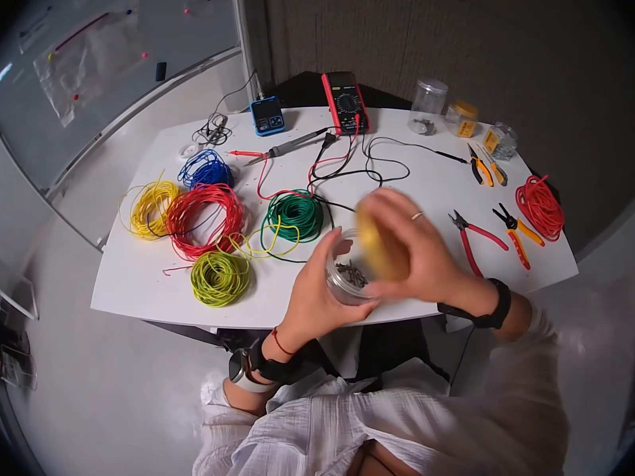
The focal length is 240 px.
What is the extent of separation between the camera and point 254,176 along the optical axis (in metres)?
0.49

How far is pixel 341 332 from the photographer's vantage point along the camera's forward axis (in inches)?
40.75

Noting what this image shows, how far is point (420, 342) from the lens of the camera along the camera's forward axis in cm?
58.1

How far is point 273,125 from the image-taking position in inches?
21.49

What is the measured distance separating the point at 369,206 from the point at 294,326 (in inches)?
6.50

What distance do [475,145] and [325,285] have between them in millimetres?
622

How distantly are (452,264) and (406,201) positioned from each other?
79 millimetres

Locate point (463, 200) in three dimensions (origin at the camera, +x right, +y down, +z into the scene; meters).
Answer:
(0.316, -0.081, 0.454)

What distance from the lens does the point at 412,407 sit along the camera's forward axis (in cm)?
21.0

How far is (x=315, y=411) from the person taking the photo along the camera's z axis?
22.8 cm

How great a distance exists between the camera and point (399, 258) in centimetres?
20.9

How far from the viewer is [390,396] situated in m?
0.24

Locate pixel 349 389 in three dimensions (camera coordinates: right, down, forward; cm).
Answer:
(5.6, 26.8, 36.7)

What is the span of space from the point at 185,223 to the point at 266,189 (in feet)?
0.58

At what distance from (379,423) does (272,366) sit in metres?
0.15

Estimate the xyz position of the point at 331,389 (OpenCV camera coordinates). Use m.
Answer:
(0.024, 0.274, 0.378)

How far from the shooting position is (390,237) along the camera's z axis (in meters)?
0.20
